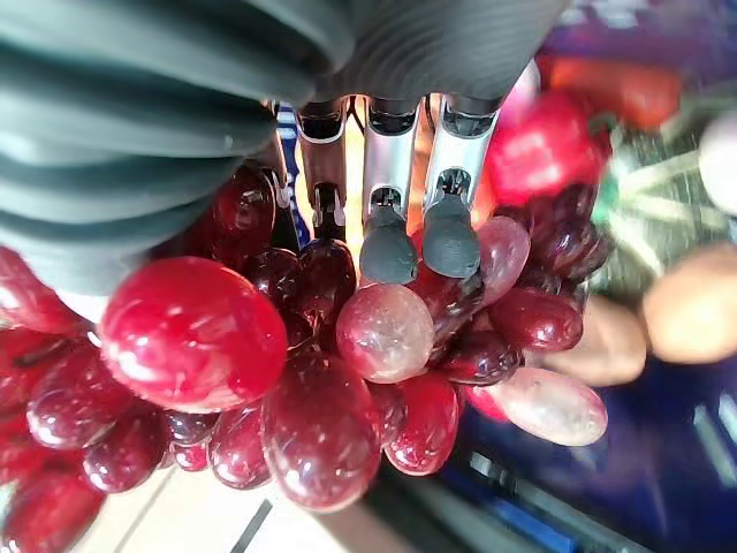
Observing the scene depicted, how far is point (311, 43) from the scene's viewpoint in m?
0.050

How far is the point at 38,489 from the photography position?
9.3 centimetres

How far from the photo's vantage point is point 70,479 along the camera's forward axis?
0.304 feet

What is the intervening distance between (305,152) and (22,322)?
90mm

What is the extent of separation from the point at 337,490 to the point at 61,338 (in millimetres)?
76

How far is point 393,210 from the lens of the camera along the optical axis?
4.93 inches

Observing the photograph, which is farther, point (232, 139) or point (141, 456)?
point (141, 456)

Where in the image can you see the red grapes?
(311,381)

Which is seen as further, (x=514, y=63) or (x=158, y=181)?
(x=514, y=63)

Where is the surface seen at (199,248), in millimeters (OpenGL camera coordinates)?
(-34, 10, -81)

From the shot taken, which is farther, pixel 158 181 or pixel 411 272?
pixel 411 272

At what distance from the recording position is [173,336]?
0.062 m

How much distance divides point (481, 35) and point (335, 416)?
0.258 feet

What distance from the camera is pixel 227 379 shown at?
0.213 ft

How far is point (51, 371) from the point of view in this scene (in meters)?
0.086

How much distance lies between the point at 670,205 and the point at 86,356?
14.20 inches

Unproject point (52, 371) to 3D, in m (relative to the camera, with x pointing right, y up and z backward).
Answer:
(-0.070, -0.018, -0.086)

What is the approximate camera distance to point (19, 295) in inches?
3.09
